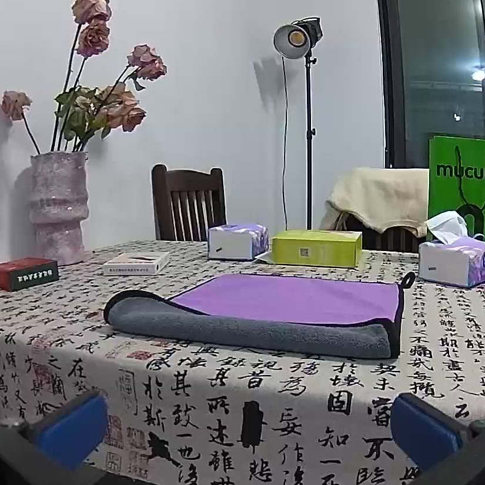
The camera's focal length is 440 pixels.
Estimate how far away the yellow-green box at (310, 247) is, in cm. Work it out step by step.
Real size ≈ 17.4 cm
Edge pixels: (271, 246), (362, 250)
Apparent size = √((362 - 271)² + (250 - 246)²) = 91 px
Distance = focal length · real size / apparent size = 440 · 17.4 / 91 = 84.1 cm
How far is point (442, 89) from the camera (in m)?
2.096
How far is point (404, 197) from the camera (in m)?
1.653
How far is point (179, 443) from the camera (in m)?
0.364
